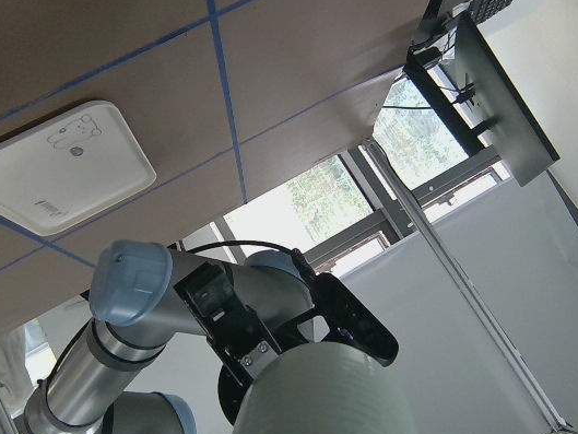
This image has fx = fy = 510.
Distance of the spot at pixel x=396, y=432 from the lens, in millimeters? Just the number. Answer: 158
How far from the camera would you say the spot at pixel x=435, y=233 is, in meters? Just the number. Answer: 1.350
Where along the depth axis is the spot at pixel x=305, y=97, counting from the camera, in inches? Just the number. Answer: 37.8
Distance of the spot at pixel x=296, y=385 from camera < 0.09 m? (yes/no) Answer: No
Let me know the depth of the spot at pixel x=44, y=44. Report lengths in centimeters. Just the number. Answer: 51.2
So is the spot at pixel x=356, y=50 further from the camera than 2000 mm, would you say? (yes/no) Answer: No
